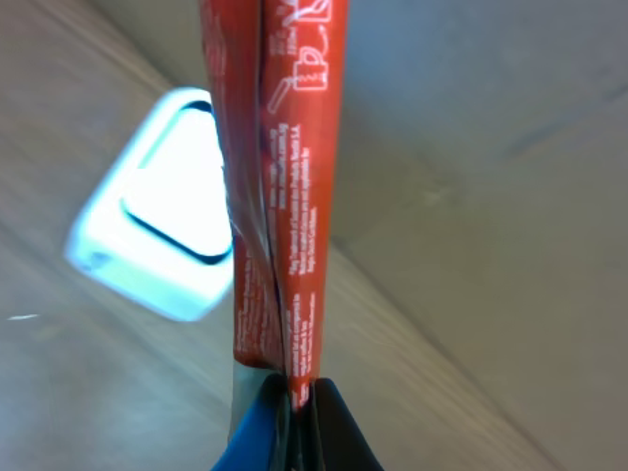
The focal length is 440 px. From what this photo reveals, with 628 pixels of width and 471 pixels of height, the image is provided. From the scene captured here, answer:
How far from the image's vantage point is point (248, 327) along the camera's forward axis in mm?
96

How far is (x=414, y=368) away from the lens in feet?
1.272

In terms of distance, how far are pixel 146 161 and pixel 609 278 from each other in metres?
0.290

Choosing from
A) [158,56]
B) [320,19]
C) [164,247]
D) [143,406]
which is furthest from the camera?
[158,56]

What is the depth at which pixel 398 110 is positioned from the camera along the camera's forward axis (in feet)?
0.908

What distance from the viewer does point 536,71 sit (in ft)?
0.719

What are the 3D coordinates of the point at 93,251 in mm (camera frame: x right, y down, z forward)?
(-133, 9, 264)

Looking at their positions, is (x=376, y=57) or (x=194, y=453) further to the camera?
(x=194, y=453)

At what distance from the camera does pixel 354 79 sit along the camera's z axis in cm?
27.8

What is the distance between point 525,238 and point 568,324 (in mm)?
83

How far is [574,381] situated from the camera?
0.358 m

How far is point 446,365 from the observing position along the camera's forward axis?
0.405m

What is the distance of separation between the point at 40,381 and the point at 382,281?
0.882 ft

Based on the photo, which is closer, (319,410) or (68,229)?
(319,410)

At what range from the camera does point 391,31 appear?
0.802ft

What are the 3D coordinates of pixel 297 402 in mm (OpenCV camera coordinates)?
(-3, 32, 85)

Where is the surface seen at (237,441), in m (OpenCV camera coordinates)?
(-0.011, 0.031, 0.065)

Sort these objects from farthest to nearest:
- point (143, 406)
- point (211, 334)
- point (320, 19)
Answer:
point (211, 334) > point (143, 406) > point (320, 19)

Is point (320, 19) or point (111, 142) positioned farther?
point (111, 142)

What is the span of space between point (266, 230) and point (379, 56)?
0.210 m

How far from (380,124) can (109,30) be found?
23.4 cm

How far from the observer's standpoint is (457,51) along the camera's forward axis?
0.233 metres
